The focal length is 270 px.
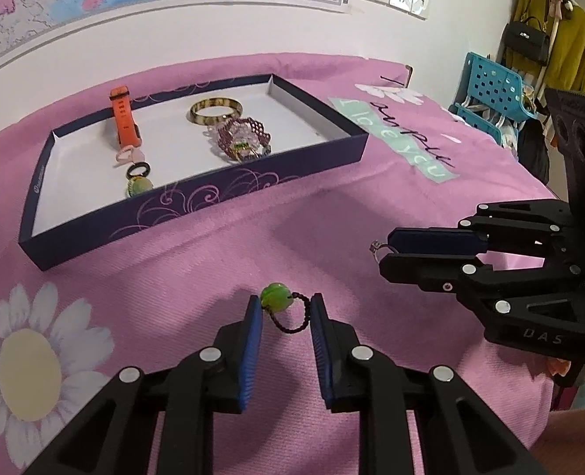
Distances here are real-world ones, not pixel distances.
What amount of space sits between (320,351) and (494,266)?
189 mm

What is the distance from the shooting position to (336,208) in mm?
204

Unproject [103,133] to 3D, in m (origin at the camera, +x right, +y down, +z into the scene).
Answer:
(-0.217, -0.120, 0.240)

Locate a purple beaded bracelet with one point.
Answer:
(242,141)

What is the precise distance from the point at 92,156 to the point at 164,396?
0.260m

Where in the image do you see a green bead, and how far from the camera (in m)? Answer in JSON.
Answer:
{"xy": [275, 296], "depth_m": 0.123}

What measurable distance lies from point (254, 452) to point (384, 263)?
0.117 meters

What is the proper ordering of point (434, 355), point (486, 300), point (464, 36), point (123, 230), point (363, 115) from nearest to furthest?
1. point (486, 300)
2. point (434, 355)
3. point (123, 230)
4. point (363, 115)
5. point (464, 36)

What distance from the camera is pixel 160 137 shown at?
240 mm

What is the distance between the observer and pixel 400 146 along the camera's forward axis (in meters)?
0.288

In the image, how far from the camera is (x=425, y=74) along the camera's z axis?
0.610m

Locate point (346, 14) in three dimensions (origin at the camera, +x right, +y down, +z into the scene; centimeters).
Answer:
(10.8, -42.7, 37.9)

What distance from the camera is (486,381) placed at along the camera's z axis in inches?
4.73

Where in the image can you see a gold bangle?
(215, 109)

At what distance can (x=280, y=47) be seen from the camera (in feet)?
1.251

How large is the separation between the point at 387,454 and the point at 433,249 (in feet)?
0.403

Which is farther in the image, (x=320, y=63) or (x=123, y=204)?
(x=320, y=63)

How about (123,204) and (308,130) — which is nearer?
(123,204)

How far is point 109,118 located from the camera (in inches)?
9.35

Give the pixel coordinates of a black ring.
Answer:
(139,168)

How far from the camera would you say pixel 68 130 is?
211 millimetres

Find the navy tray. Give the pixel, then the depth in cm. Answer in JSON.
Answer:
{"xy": [238, 188], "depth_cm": 19.2}

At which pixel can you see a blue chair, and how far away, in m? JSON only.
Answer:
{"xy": [495, 87], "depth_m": 0.611}
